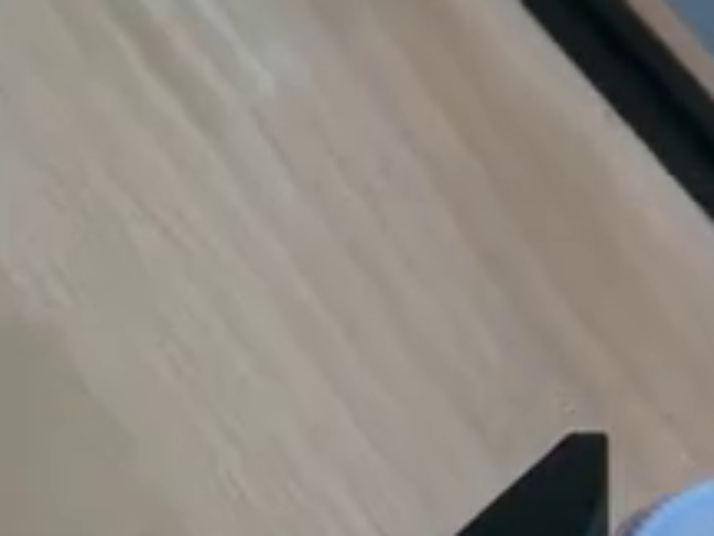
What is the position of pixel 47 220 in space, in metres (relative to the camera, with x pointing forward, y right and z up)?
(0.177, -0.045, 0.007)

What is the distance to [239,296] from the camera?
0.557ft

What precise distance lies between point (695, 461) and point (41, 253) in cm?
10.3

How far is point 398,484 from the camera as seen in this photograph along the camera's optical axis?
6.20 inches

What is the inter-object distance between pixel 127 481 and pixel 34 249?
0.126 feet

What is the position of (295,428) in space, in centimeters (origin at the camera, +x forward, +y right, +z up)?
(16.2, -0.8, -2.4)

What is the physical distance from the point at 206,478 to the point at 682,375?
72 mm

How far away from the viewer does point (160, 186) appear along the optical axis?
17.7cm

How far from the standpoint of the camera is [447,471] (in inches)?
6.20

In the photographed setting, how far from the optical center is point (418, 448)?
0.522 feet

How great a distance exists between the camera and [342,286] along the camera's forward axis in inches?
6.64

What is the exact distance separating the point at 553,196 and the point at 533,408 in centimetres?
3.5

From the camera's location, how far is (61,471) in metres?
0.163

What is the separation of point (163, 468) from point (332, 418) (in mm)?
24

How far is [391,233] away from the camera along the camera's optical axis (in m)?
0.171

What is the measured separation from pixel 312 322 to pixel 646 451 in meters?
0.054

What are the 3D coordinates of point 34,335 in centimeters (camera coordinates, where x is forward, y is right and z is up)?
(17.1, -4.5, -1.0)

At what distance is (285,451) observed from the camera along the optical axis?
161 millimetres
